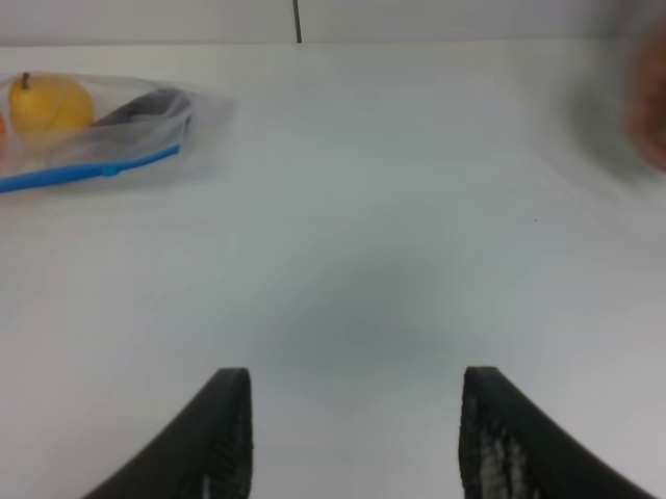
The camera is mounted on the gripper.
Point (23, 40) lies at roughly 69.6 cm from the camera.
Ranking point (21, 307) and point (450, 418) by depth, the farther comes out as point (21, 307).
Between point (421, 456) and point (149, 236), the greater distance from the camera belongs to point (149, 236).
Point (405, 158) appears at a camera distance of 54.9 cm.
